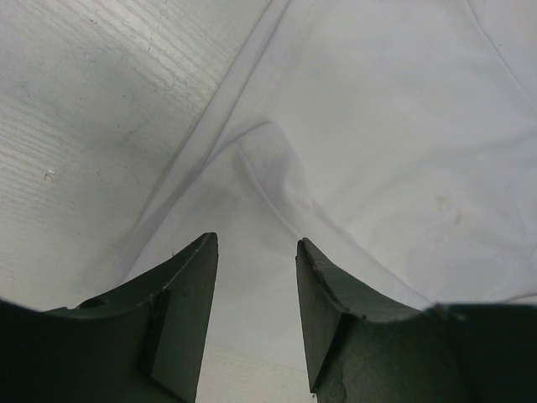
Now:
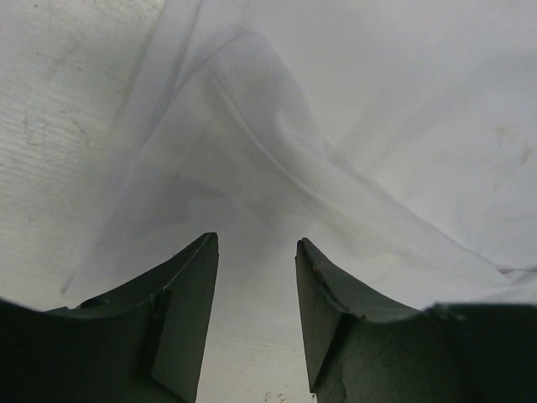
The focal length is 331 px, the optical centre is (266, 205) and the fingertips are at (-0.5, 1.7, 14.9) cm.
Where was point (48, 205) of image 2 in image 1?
[100, 235]
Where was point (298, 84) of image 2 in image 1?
[299, 160]
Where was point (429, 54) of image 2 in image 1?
[391, 145]
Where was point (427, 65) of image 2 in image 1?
[390, 152]
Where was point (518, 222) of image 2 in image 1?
[453, 270]
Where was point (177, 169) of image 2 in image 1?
[202, 214]
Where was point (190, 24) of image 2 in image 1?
[227, 113]
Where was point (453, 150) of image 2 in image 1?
[405, 212]
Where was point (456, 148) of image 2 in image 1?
[407, 210]
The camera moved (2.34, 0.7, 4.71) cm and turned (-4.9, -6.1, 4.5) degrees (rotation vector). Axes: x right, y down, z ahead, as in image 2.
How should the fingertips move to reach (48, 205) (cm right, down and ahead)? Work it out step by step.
Match in image 1: (100, 235)
Lens distortion: small
Without the rotation = (100, 235) rotated by (4.9, 6.1, -4.5) degrees = (144, 217)
Shift in x = 144 - 48 = 96 px
Pixels from centre = 144 - 266 = -122 px
Depth = (focal length * move right - pixels from centre * move ahead) / shift = (331 * 2.34 - (-122) * 4.71) / 96 = (774.54 - (-574.62)) / 96 = 1349.16 / 96 = 14.1 cm
Right of the camera = (x - centre x) * depth / focal length = (48 - 266) * 14.1 / 331 = -9.3 cm
Down from the camera = (y - centre y) * depth / focal length = (205 - 205) * 14.1 / 331 = 0.0 cm
Offset = (right, down, depth) - fingertips = (-9.3, 0.0, 14.1) - (-0.5, 1.7, 14.9) = (-8.8, -1.7, -0.8) cm
Is that point where the fingertips would close? no
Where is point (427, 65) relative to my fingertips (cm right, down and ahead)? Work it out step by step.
Match in image 1: (390, 152)
Lens distortion: small
Without the rotation = (390, 152) rotated by (4.9, 6.1, -4.5) degrees = (429, 107)
Shift in y = 107 - 65 = 42 px
Pixels from centre = 107 - 205 = -98 px
Depth = (focal length * move down - pixels from centre * move ahead) / shift = (331 * 0.7 - (-98) * 4.71) / 42 = (231.7 - (-461.58)) / 42 = 693.28 / 42 = 16.5 cm
Right of the camera = (x - centre x) * depth / focal length = (427 - 266) * 16.5 / 331 = 8.0 cm
Down from the camera = (y - centre y) * depth / focal length = (65 - 205) * 16.5 / 331 = -7.0 cm
Offset = (right, down, depth) - fingertips = (8.0, -7.0, 16.5) - (-0.5, 1.7, 14.9) = (8.5, -8.7, 1.6) cm
Is that point where the fingertips would close? no
